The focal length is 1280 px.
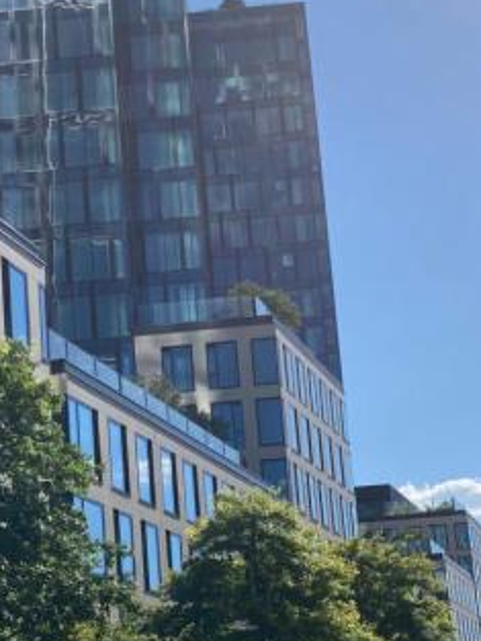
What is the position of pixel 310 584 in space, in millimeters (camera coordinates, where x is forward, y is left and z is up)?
(33967, -1892, -7088)

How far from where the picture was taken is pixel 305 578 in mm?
34016

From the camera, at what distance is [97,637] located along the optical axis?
24696 millimetres

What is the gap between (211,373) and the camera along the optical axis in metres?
67.3

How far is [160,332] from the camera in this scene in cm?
6985

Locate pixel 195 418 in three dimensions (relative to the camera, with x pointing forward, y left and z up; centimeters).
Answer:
(5929, 209, -456)

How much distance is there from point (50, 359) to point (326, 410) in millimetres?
35190

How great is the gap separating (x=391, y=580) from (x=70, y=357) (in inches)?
564

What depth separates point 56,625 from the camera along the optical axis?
20.1m

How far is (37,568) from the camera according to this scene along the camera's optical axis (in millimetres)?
19603

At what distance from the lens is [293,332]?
236ft

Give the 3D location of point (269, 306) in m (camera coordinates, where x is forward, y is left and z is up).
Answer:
(72.42, -1.58, 0.73)

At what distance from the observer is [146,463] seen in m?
48.8

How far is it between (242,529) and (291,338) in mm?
36059

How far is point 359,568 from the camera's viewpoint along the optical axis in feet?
154
